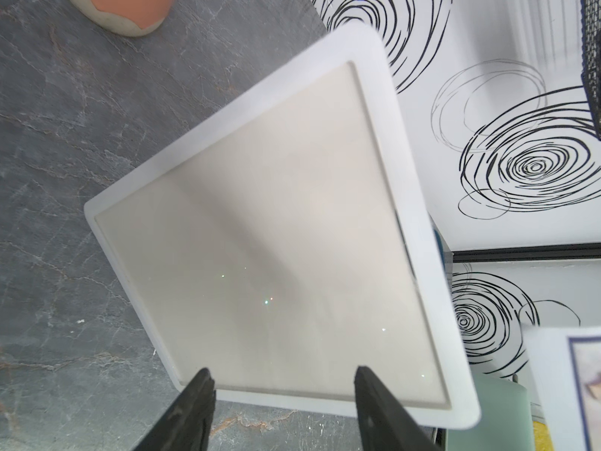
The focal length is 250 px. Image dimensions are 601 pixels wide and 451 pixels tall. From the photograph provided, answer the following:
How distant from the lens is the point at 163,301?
17.9 cm

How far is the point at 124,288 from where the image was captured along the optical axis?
193 millimetres

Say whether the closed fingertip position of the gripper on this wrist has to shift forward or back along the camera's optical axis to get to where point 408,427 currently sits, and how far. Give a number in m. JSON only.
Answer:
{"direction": "back", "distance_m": 0.030}

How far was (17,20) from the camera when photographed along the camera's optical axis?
0.553 feet

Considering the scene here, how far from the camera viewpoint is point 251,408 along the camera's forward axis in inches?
10.44

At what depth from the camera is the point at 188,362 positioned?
19.1 cm

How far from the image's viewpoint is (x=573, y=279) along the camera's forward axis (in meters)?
0.74

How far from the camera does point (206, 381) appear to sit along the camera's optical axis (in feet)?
0.27

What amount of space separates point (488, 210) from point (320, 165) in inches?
32.95

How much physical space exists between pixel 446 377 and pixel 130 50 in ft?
1.07

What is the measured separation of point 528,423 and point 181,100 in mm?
833

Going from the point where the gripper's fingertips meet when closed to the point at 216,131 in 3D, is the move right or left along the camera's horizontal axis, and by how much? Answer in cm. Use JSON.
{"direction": "left", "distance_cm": 3.5}

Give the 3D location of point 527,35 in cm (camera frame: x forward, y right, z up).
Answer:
(46.0, 38.3, 30.3)

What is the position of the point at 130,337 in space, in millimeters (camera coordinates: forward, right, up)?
(194, -139, -85)

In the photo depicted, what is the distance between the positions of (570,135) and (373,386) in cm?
74.4

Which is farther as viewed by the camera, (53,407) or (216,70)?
(216,70)

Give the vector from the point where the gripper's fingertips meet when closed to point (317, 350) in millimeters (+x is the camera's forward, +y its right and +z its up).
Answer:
(46, 16, -14)

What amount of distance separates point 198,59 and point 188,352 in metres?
0.28

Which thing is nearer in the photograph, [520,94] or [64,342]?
[64,342]

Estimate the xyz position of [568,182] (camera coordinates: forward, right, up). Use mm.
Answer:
(632, 619, 94)

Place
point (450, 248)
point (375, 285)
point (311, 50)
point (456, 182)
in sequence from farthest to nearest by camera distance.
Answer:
point (450, 248) → point (456, 182) → point (375, 285) → point (311, 50)

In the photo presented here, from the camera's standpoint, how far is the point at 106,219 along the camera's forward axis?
17.3cm

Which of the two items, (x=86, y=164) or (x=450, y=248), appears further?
(x=450, y=248)

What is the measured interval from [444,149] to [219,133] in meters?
0.68

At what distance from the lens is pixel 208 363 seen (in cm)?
18.2

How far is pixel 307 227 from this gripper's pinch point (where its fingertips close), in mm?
58

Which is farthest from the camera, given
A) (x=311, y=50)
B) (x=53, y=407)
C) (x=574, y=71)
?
(x=574, y=71)
